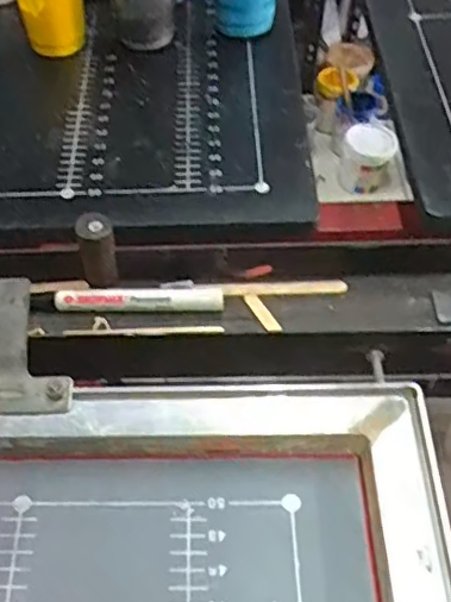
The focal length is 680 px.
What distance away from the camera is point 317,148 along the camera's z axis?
2.05m

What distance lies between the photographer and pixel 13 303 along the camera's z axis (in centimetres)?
42.5

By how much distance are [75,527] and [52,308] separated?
0.16 metres

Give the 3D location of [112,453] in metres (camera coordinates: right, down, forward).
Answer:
(-0.069, 0.093, 0.404)

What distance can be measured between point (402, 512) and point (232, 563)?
0.314 feet

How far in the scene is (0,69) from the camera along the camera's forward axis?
27.49 inches

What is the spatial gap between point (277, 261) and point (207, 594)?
0.830 ft

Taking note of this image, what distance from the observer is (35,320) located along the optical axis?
1.545ft

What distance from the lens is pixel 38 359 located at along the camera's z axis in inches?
16.40

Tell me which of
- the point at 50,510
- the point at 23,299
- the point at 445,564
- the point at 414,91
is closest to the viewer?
the point at 445,564

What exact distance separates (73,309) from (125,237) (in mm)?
78

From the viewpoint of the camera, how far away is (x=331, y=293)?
0.50m

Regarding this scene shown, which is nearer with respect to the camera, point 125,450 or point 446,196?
point 125,450

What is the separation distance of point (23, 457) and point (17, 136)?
1.179ft

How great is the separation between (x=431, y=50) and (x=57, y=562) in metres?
0.59

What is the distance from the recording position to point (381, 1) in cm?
76.4

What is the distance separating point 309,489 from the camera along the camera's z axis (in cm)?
39.5

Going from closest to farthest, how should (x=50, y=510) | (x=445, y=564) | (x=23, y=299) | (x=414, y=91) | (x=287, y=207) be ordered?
(x=445, y=564) → (x=50, y=510) → (x=23, y=299) → (x=287, y=207) → (x=414, y=91)

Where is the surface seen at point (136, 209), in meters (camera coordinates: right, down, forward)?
(-0.071, -0.071, 0.546)

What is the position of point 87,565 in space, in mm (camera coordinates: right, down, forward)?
(-77, 148, 363)

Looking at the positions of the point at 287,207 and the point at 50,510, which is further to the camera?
the point at 287,207

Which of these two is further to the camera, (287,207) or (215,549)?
(287,207)

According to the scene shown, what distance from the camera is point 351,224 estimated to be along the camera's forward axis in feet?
2.02
